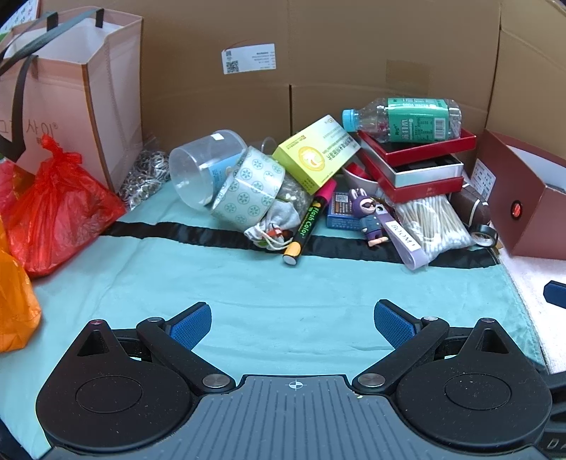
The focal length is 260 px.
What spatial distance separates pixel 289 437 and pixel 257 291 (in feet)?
0.658

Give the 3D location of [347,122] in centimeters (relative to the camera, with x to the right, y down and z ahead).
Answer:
(7.1, -15.5, 32.0)

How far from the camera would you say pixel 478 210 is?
258 millimetres

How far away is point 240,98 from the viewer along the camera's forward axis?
1.170ft

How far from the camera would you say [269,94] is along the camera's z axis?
0.352 metres

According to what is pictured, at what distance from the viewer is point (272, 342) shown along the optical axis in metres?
0.199

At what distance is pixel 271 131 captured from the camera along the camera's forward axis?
1.285 feet

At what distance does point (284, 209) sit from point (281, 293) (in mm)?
87

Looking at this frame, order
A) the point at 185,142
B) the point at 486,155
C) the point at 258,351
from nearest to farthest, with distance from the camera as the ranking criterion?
the point at 258,351 → the point at 486,155 → the point at 185,142

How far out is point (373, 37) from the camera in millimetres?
278

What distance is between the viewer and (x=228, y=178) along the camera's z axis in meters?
0.305

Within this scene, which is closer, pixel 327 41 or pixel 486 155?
pixel 327 41

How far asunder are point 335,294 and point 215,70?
13.93 inches

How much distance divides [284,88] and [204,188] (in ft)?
0.618

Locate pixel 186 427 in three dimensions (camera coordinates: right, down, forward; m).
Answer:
(-0.023, 0.040, 0.043)

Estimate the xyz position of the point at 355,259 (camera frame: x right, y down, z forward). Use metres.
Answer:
(0.065, 0.020, 0.272)

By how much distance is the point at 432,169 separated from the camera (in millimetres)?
255

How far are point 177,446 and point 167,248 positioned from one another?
0.277 m

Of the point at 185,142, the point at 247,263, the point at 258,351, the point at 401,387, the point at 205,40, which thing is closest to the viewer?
the point at 401,387

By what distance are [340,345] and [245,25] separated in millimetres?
409

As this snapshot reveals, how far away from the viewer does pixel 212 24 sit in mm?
274

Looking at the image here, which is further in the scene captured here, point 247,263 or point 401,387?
point 247,263
